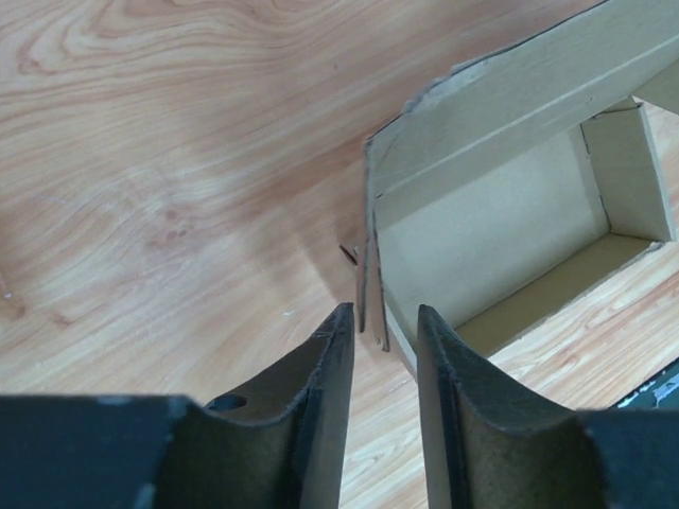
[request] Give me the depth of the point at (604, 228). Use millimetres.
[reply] It's about 308 millimetres away.
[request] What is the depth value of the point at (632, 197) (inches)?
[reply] The depth is 10.9 inches.
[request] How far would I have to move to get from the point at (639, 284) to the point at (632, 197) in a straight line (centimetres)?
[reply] approx 8.7 centimetres
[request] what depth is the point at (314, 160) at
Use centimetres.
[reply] Looks like 26.7 centimetres.
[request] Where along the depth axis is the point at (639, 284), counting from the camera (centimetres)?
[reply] I'd say 32.5 centimetres.
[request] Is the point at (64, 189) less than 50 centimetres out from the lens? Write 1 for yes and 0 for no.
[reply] 1
